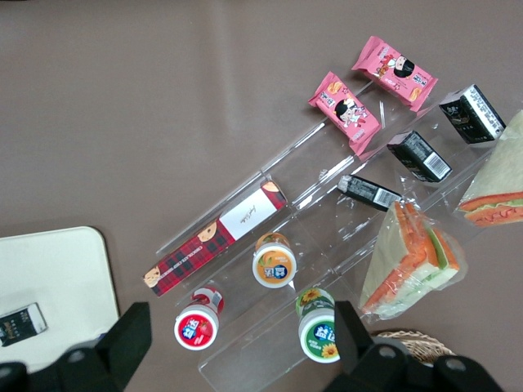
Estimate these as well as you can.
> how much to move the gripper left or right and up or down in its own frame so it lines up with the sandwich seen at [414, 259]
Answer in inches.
6.3 in right, 1.2 in down.
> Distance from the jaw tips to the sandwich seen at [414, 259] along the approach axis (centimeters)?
15.9 cm.
